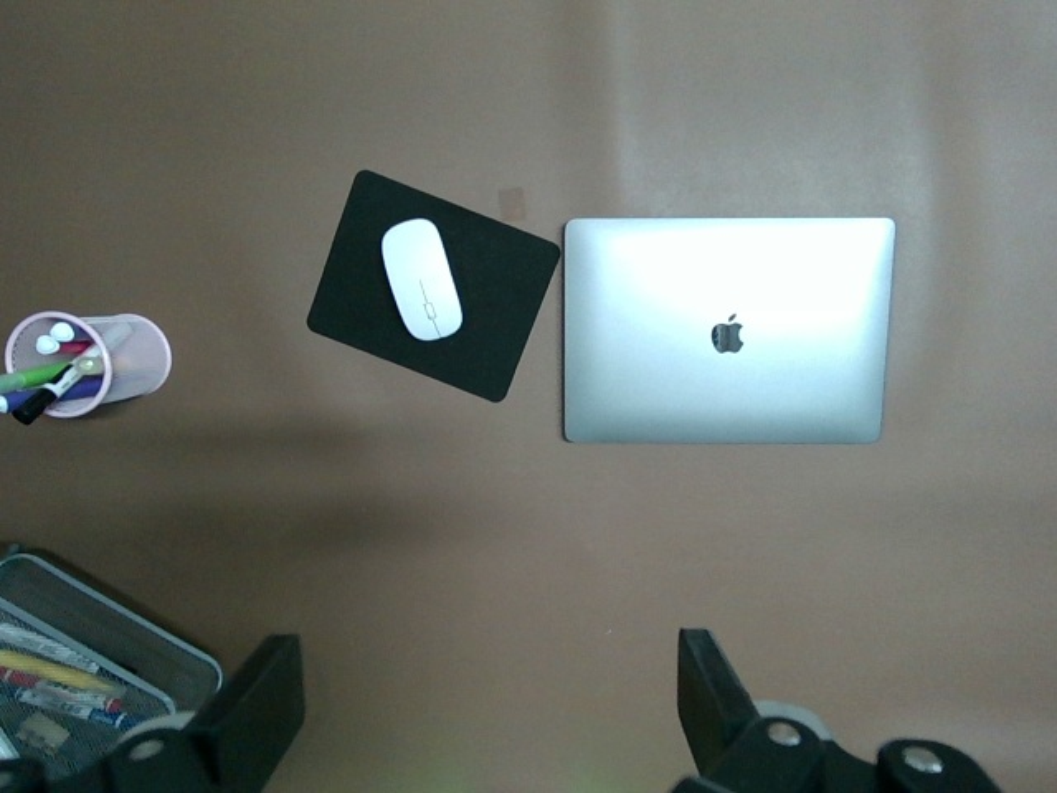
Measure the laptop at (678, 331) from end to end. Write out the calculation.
Physical size ≈ 30.1 cm
Edge pixels: (565, 331), (887, 331)
Size in the image = 887 − 565 = 322 px
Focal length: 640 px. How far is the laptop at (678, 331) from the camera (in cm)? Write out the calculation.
Depth = focal length × physical size ÷ size in the image = 640 × 30.1 ÷ 322 = 59.8 cm
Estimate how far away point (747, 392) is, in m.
0.61
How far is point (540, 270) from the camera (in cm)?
60.6
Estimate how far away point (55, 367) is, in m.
0.54
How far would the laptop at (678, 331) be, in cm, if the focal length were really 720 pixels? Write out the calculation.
Depth = focal length × physical size ÷ size in the image = 720 × 30.1 ÷ 322 = 67.3 cm
